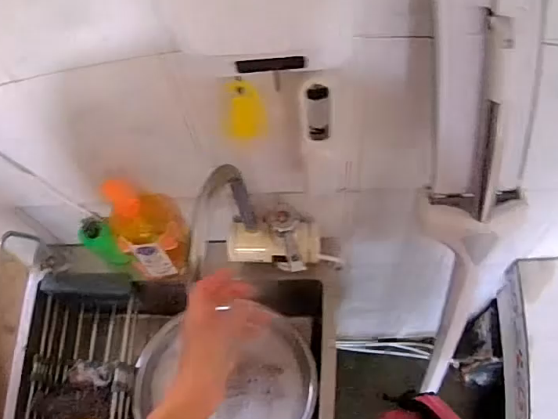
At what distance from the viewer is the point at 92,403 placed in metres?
0.784

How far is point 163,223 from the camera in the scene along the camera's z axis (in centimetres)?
72.5

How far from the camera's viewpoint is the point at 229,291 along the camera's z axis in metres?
0.502

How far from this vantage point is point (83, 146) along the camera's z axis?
0.632m

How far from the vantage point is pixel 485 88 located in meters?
0.400

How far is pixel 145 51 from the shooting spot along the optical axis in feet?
1.471

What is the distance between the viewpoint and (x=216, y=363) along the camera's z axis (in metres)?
0.442

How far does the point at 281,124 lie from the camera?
553 mm

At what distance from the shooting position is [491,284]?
1.065 meters
